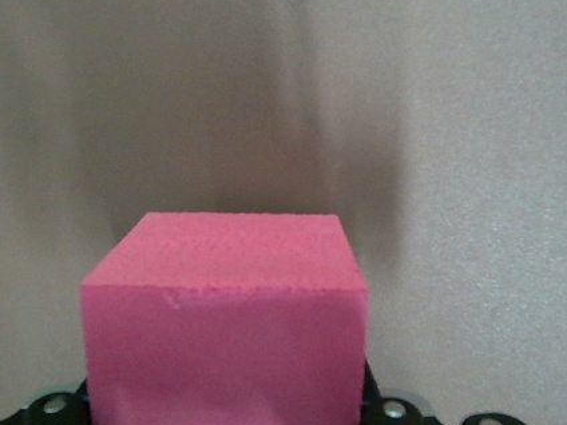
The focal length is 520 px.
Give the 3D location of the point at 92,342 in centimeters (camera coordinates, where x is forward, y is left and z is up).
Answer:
(10.5, 3.8, -2.6)

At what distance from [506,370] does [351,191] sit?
81mm

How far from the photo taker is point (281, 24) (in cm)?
15.4

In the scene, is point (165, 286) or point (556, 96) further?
point (556, 96)

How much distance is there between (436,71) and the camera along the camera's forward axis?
0.152 m

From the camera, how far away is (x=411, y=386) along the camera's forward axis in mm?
185

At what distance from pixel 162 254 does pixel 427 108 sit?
90 mm

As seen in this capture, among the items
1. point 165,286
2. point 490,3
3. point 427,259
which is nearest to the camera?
point 165,286

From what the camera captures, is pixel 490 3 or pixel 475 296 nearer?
pixel 490 3

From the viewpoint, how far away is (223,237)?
0.134 m

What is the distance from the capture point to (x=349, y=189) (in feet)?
0.548

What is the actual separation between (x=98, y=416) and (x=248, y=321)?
0.127 ft

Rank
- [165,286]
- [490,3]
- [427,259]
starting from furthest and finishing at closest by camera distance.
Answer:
[427,259] → [490,3] → [165,286]

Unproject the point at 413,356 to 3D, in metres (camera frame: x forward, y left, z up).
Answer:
(0.182, -0.045, -0.049)

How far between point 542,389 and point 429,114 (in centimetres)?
10.1

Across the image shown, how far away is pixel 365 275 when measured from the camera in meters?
0.175

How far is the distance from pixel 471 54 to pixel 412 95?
2.0 cm

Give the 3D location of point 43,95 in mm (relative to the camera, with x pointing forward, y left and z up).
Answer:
(172, 82, 40)

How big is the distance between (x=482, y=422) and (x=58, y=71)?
159 millimetres

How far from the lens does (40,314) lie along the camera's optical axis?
199 millimetres

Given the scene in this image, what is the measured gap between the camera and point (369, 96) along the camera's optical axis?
15.7 centimetres

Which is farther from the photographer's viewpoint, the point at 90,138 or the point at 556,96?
the point at 90,138

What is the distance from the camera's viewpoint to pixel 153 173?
175 millimetres
